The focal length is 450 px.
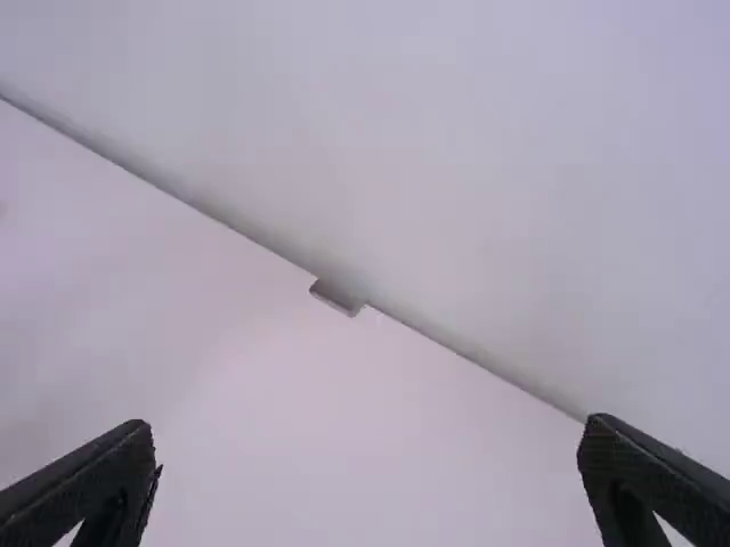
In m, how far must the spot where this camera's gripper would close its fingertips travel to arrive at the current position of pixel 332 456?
0.334

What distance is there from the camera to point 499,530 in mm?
392

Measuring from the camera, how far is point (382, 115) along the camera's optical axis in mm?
434

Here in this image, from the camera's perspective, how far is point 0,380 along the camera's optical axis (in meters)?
0.376

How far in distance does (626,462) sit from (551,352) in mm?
450

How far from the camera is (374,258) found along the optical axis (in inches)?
21.08

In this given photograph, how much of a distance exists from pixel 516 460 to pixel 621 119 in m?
0.327

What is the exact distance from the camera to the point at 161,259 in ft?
1.692

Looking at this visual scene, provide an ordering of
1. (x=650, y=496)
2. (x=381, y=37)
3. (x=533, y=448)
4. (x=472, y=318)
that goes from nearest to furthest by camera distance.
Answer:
1. (x=650, y=496)
2. (x=381, y=37)
3. (x=533, y=448)
4. (x=472, y=318)

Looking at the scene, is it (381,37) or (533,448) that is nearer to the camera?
(381,37)

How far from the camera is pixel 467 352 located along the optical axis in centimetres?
54.8

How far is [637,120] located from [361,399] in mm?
343

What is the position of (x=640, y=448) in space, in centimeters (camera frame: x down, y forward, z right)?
(2.9, 7.5, 4.6)

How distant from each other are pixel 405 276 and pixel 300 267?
0.152 metres

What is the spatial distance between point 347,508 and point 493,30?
0.408 m

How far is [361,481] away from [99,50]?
0.590m

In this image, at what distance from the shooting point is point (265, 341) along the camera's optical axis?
47.3cm

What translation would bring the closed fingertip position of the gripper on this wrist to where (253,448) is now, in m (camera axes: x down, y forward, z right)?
(0.114, 0.295, -0.099)

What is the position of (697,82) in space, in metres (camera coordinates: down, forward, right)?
(-0.139, 0.313, 0.234)

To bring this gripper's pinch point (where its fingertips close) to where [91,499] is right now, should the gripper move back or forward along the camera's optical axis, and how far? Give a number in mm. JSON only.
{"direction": "back", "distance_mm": 20}

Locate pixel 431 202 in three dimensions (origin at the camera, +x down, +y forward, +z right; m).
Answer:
(-0.079, 0.461, 0.067)

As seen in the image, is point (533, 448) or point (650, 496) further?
point (533, 448)

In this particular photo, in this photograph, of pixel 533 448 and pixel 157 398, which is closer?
pixel 157 398

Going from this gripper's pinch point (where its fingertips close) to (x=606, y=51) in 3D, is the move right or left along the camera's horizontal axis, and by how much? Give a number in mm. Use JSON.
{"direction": "right", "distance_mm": 176}

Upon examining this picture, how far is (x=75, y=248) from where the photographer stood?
494mm

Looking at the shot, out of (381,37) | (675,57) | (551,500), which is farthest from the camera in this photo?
(551,500)

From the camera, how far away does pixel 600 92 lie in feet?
1.123
